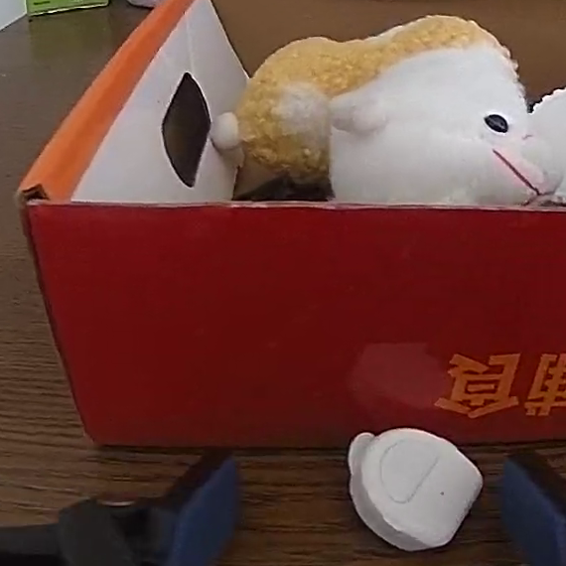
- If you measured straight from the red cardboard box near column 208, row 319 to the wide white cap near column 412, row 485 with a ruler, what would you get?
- About 0.056 m.
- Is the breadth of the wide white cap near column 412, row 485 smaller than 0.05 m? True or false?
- True.
